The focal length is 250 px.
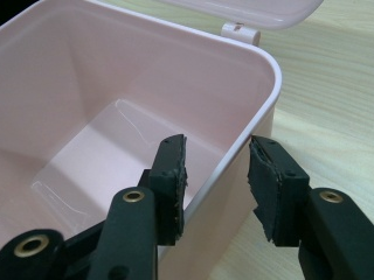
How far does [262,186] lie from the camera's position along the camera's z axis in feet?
0.270

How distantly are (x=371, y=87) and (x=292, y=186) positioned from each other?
0.791 feet

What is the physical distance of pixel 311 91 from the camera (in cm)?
25.8

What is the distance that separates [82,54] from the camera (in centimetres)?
24.9

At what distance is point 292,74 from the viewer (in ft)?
0.904

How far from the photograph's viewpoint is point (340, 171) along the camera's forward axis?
0.208 metres

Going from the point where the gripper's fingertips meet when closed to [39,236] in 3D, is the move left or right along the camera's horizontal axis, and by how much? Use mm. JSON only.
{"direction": "left", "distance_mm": 46}

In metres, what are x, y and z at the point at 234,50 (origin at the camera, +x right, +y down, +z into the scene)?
(0.025, -0.048, 0.134)

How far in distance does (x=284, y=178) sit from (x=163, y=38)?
134 mm

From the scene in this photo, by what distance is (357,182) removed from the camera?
0.201 metres

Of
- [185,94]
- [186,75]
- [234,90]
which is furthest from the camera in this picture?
[185,94]

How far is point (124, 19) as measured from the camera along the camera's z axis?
0.181 meters

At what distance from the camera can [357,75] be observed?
256mm

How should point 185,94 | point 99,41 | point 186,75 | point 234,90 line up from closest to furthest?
point 234,90
point 186,75
point 185,94
point 99,41

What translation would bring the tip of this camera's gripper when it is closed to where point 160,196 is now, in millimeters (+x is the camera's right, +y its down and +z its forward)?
(-20, 10, -39)

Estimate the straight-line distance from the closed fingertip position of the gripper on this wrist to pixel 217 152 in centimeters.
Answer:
13.0

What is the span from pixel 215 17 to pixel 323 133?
9.05 inches

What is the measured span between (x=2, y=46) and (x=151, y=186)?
0.209 metres

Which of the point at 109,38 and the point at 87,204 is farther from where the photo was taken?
the point at 87,204

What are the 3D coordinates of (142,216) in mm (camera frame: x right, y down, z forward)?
(-11, 18, 61)

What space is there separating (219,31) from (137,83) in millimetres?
156

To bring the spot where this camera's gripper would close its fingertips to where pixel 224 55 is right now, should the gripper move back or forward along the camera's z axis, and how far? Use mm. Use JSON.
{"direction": "forward", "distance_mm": 31}

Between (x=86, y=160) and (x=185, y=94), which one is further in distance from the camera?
(x=86, y=160)

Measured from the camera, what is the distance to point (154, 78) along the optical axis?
0.223m

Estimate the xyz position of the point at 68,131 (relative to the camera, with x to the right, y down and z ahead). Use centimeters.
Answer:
(-13.0, -1.0, 28.2)
